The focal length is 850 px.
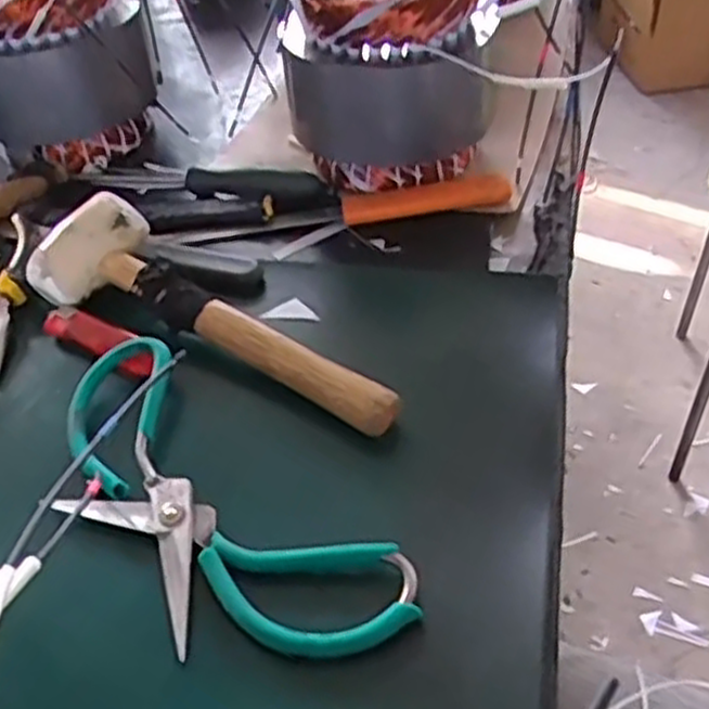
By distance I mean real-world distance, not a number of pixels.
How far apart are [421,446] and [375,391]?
0.130 ft

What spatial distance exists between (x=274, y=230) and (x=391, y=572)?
296 millimetres

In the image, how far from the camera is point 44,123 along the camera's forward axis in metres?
0.682

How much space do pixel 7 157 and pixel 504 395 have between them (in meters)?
0.495

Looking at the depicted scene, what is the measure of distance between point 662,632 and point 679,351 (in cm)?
64.9

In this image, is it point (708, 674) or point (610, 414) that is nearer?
point (708, 674)

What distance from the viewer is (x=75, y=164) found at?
69.8 cm

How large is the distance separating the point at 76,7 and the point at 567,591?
97.7cm

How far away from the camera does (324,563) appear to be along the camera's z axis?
383mm

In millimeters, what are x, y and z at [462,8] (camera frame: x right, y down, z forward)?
(70, -226, 545)

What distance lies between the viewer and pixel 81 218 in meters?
0.528

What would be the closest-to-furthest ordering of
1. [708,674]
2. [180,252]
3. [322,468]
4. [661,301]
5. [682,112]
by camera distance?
[322,468]
[180,252]
[708,674]
[661,301]
[682,112]

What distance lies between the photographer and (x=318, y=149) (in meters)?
0.616

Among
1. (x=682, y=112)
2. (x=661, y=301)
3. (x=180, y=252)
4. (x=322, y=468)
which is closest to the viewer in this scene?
(x=322, y=468)

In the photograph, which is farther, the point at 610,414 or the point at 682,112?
the point at 682,112

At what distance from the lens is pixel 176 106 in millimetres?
808

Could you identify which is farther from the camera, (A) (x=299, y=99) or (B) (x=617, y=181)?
(B) (x=617, y=181)

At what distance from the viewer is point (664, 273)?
184.5cm

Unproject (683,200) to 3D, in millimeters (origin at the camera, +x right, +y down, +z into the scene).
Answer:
(843, -396, 2140)

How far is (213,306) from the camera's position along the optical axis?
49.2 cm

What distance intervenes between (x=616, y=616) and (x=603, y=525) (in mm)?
157

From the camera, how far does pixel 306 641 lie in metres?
0.358

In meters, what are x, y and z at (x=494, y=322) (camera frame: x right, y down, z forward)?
(0.083, -0.019, 0.499)
